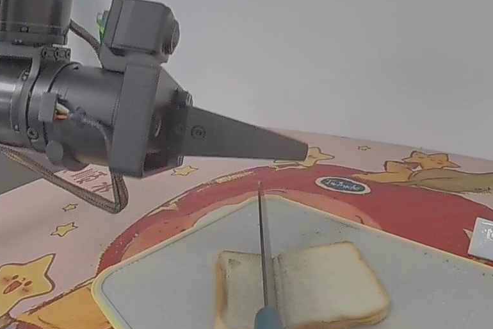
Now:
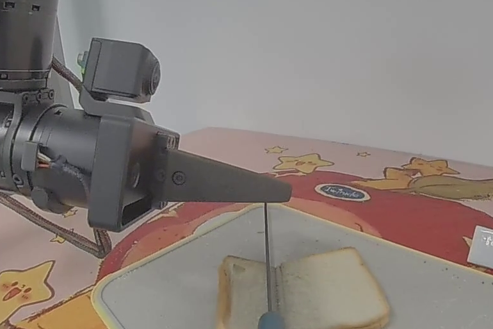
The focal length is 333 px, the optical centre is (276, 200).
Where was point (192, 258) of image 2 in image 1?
[192, 250]
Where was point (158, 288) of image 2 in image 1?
[158, 280]
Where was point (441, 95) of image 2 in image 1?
[442, 88]
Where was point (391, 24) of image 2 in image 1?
[392, 17]
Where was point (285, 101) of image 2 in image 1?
[286, 95]
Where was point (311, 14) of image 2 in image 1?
[311, 7]
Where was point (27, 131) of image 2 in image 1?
moved
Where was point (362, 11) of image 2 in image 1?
[363, 4]
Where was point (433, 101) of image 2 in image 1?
[434, 94]
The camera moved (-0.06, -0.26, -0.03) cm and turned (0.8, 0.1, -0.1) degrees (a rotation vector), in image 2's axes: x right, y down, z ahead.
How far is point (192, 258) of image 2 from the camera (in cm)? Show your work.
Match in image 1: (192, 250)
Lens distortion: small
Without the rotation = (192, 250) rotated by (-0.8, -0.1, 0.1) degrees = (191, 255)
Shift in y = 255 − 258 = -3 px, too small to triangulate
Depth ≈ 26.5 cm
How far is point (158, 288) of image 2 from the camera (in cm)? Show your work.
Match in image 1: (158, 280)
Lens distortion: too large to triangulate
Depth ≈ 23.1 cm
